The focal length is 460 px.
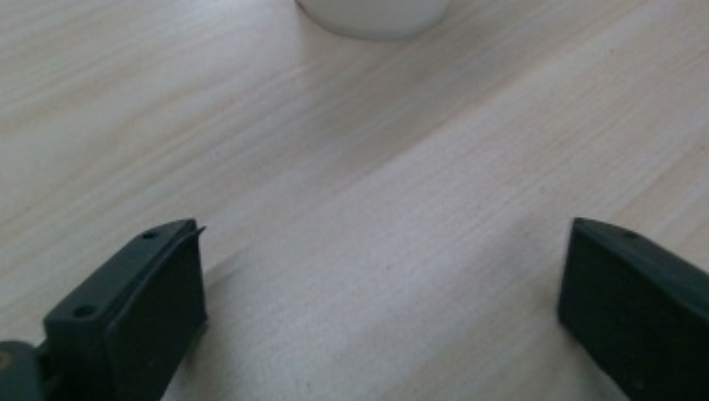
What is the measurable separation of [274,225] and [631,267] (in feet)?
0.237

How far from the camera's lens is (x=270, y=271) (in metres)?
0.104

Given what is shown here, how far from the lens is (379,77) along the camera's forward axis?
135 mm

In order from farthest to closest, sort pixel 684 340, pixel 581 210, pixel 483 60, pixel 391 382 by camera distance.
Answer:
1. pixel 483 60
2. pixel 581 210
3. pixel 391 382
4. pixel 684 340

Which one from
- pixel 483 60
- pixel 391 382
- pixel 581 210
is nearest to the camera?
pixel 391 382

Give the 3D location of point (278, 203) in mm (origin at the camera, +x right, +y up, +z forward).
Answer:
(-19, -1, 113)

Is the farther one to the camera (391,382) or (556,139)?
(556,139)

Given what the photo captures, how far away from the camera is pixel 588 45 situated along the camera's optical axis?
0.479 ft

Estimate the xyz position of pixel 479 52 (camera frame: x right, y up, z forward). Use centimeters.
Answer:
(3.7, 4.5, 14.2)

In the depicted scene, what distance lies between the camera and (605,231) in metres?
0.084

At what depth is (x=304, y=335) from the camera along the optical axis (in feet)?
0.319

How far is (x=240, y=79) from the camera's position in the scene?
0.433 feet

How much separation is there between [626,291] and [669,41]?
0.112 metres

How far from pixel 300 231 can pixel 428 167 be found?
0.122ft

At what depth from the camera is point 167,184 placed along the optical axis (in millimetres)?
114

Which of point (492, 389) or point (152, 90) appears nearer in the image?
point (492, 389)

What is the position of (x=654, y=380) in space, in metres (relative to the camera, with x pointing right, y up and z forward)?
(0.044, -0.027, 0.069)

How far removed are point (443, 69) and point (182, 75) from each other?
0.076 metres

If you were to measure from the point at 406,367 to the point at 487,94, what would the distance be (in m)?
0.080

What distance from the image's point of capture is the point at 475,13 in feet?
0.494

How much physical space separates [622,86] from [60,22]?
171mm

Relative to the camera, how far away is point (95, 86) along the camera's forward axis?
129 millimetres
